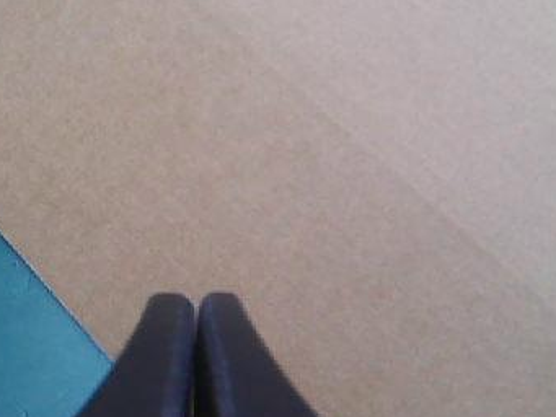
Q: Quick one: depth of the point at column 12, row 310?
(A) 0.024 metres
(B) 0.114 metres
(C) 0.247 metres
(D) 0.052 metres
A: C
Q: I'd like the distance from the camera to the point at column 176, row 284.
(A) 0.392 metres
(B) 0.254 metres
A: B
Q: Say the depth of the point at column 110, row 316.
(A) 0.082 metres
(B) 0.144 metres
(C) 0.251 metres
(D) 0.047 metres
A: C
Q: Give me the range from the camera to the point at column 59, row 168.
(A) 0.263 metres
(B) 0.524 metres
(C) 0.132 metres
A: A
Q: The point at column 4, row 210 is how far from the camera?
(A) 0.447 metres
(B) 0.085 metres
(C) 0.257 metres
(D) 0.148 metres
A: C
Q: What is the distance between the camera and the point at column 93, row 328?
(A) 0.540 metres
(B) 0.247 metres
(C) 1.180 metres
(D) 2.575 metres
A: B
Q: What's the depth to the point at column 66, row 342?
(A) 0.245 metres
(B) 0.170 metres
(C) 0.118 metres
A: A
